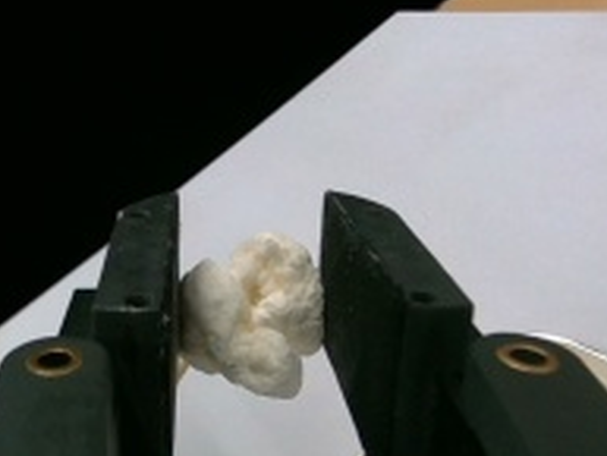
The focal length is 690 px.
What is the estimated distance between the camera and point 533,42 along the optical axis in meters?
0.46

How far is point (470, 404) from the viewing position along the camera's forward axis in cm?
7.2

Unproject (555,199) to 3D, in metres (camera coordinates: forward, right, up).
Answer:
(0.340, 0.115, 0.014)

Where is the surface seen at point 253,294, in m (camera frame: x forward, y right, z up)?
(0.092, -0.007, -0.009)

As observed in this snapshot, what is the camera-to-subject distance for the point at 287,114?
55.9 cm

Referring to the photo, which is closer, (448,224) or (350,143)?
(448,224)

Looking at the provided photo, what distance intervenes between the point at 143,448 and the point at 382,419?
27mm

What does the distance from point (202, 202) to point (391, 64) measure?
0.18 metres

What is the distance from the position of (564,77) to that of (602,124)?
0.06 metres

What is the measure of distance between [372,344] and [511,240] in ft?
0.87

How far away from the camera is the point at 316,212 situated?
1.404ft

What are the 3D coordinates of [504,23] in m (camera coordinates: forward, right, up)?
(0.499, 0.137, 0.143)

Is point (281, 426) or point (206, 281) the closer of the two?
point (206, 281)

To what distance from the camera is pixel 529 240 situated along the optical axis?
328mm

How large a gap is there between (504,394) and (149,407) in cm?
3.5

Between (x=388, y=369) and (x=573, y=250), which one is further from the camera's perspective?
(x=573, y=250)

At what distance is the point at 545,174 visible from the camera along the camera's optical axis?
35.8 centimetres

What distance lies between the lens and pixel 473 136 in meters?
0.41

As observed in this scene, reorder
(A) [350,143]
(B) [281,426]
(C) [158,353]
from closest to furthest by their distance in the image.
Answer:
(C) [158,353], (B) [281,426], (A) [350,143]

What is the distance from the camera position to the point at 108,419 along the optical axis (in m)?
0.06

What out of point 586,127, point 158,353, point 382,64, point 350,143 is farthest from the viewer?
point 382,64

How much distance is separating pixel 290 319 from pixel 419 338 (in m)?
0.02

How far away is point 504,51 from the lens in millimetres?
471
